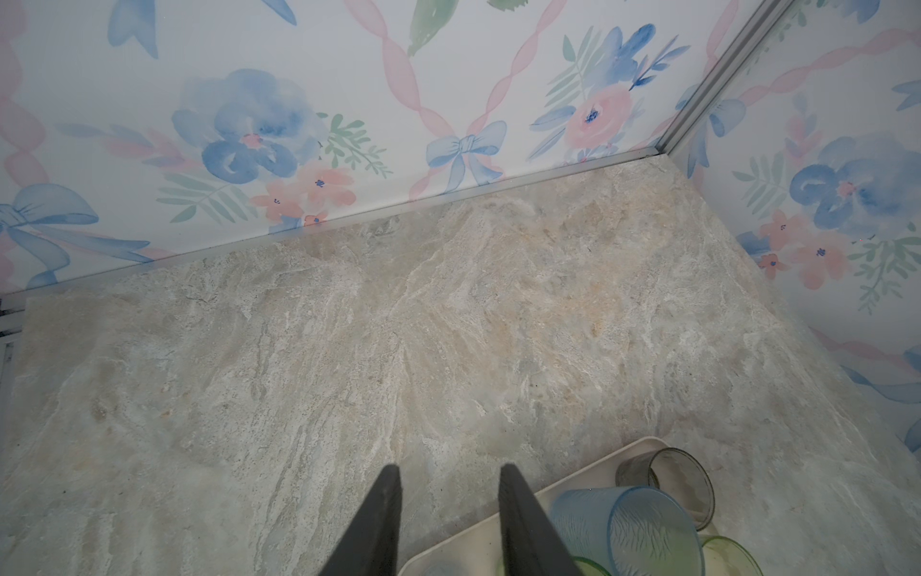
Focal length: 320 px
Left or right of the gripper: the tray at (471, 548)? right
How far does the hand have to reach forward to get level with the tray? 5 inches
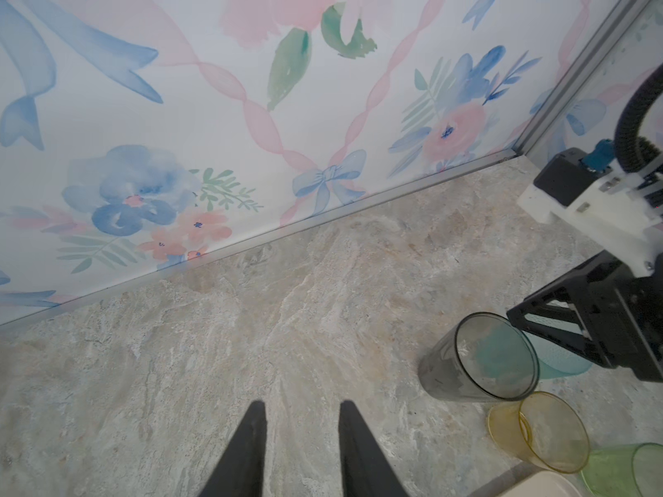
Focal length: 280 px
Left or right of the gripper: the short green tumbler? right
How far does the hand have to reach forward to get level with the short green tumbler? 5 inches
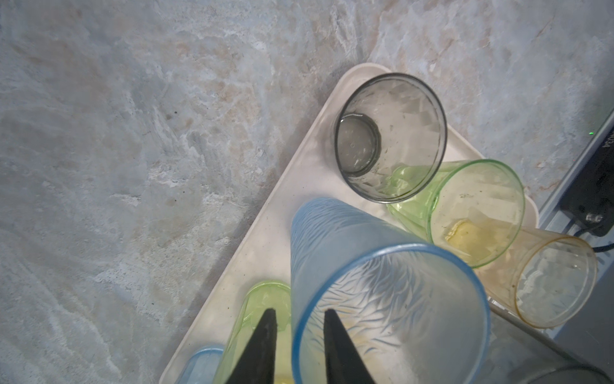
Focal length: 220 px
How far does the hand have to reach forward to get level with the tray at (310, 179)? 5 inches
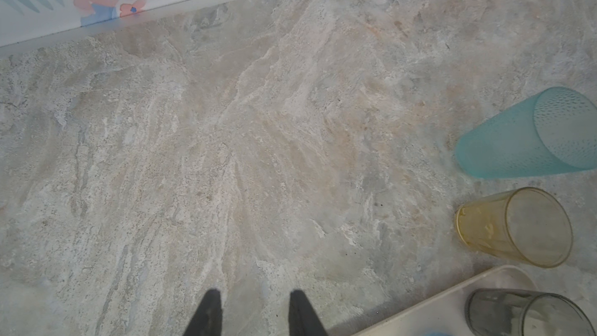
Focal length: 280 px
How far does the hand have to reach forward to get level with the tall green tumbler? 7 inches
